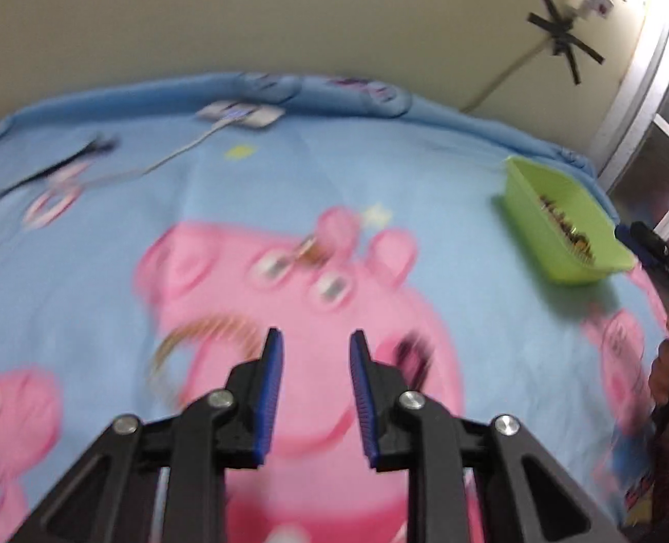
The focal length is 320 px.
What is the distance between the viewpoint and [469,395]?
18.9cm

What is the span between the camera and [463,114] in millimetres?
436

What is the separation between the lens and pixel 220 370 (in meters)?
0.170

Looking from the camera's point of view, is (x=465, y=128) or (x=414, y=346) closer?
(x=414, y=346)

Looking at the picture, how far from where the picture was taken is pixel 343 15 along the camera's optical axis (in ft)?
0.969

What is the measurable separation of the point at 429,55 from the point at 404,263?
32.1cm

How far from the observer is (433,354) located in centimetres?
20.4

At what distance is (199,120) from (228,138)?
0.055 meters

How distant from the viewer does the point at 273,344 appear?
0.104 meters

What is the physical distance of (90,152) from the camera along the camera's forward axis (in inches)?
10.33

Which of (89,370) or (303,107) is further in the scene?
(303,107)

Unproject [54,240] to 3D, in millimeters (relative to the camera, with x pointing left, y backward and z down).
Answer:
(237, -189, -26)

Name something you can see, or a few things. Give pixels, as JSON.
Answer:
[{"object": "gold bangle", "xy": [203, 337]}]

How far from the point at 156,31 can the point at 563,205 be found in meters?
0.587

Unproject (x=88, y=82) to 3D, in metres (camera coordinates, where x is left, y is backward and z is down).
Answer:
(0.325, -0.270, -0.255)

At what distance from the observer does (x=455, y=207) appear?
31.3 cm

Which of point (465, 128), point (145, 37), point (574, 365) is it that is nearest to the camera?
point (574, 365)

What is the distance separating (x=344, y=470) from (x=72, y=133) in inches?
18.17
